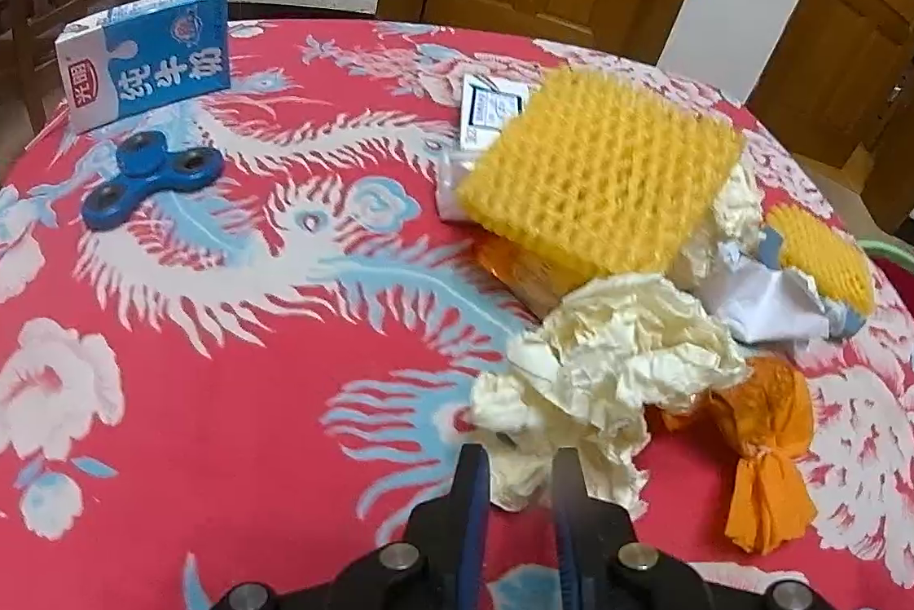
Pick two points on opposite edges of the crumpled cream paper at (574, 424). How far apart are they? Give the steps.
Real size ≈ 7.8 cm
Opposite edges: (505, 509), (683, 291)
Size in the image = √((683 - 505)² + (509 - 291)²) = 281 px
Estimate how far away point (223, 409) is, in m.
0.133
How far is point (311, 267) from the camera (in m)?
0.174
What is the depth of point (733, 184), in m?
0.176
